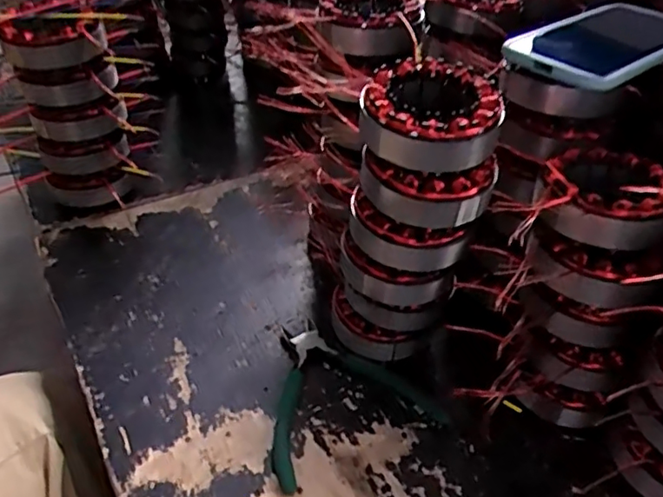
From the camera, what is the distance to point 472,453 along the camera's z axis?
41.4 centimetres

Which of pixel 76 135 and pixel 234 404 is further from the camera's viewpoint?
pixel 76 135

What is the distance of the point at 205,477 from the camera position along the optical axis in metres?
0.39

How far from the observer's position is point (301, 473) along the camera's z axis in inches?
15.61

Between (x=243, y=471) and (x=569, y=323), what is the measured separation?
9.60 inches

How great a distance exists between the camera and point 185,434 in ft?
1.35

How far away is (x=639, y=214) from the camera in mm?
332

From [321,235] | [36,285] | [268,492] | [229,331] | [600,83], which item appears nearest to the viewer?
[600,83]

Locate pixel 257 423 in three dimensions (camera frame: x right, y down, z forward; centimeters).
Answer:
(-5.5, 13.0, 42.5)

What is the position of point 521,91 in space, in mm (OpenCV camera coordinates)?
(139, -115, 407)

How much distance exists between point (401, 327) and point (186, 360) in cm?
17.8

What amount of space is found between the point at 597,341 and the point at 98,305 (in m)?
0.41

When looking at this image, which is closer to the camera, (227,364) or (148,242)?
(227,364)

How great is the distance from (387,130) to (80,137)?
38.7cm

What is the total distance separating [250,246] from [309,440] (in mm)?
231

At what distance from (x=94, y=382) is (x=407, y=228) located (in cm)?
27.1

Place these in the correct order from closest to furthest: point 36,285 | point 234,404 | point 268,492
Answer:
point 268,492 < point 234,404 < point 36,285

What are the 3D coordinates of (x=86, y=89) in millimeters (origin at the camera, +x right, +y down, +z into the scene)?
(-233, -151, 542)

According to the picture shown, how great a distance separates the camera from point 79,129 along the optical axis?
1.884 feet

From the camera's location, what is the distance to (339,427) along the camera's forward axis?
42.4 cm

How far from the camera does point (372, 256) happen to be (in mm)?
393

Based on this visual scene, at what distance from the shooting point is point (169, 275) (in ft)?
1.81

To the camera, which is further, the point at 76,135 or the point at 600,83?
the point at 76,135
